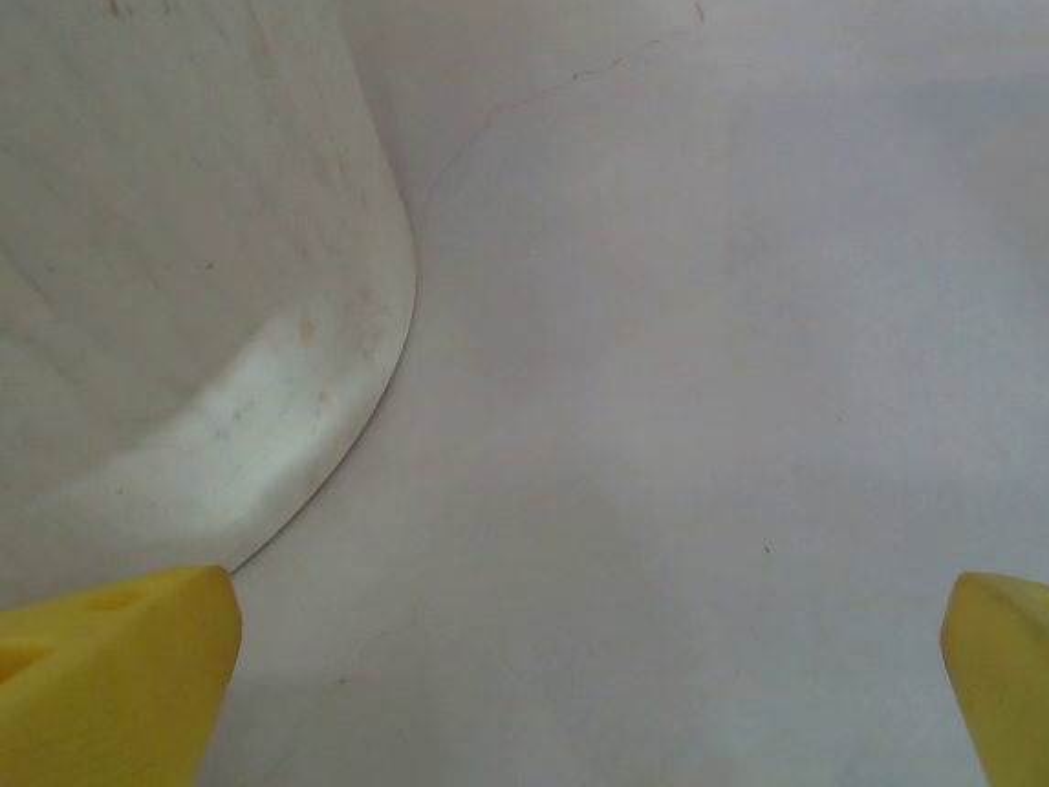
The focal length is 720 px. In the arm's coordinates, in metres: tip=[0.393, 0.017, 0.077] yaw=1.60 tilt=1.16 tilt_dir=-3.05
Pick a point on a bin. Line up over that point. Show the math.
Bin: pixel (185, 183)
Going straight down, the gripper lands at: (634, 717)
Gap right in the picture ≈ -0.067 m
Gap up in the picture ≈ 0.066 m
Picture right, in the arm's axes = (cos(yaw), sin(yaw)) = (cos(1.60), sin(1.60)) = (-0.029, 1.000)
Picture up, in the arm's axes = (-sin(yaw), cos(yaw)) = (-1.000, -0.029)
Move = gap right × picture right + gap up × picture up = -0.067 × (-0.029, 1.000) + 0.066 × (-1.000, -0.029) = (-0.064, -0.069) m
New position = tip + move = (0.393, 0.017) + (-0.064, -0.069) = (0.329, -0.052) m
Distance to move = √((-0.064)² + (-0.069)²) = 0.094 m
Lined up before moving (within 0.02 m)? 0.094 ≥ 0.02, so no
